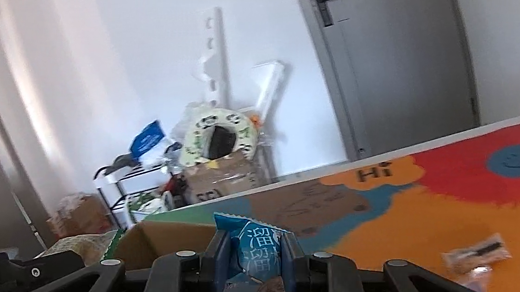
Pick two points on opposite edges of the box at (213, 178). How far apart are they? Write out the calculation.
True span ≈ 39.4 cm
Endpoints: (188, 187), (257, 165)
Span in the image = √((257 − 188)² + (187 − 165)²) = 72 px
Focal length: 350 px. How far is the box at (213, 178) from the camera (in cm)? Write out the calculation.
Depth = focal length × true span ÷ span in the image = 350 × 39.4 ÷ 72 = 191.5 cm
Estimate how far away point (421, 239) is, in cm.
32.3
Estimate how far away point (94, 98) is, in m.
2.126
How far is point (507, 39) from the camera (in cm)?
110.4
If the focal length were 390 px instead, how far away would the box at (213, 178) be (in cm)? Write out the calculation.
Depth = focal length × true span ÷ span in the image = 390 × 39.4 ÷ 72 = 213.4 cm
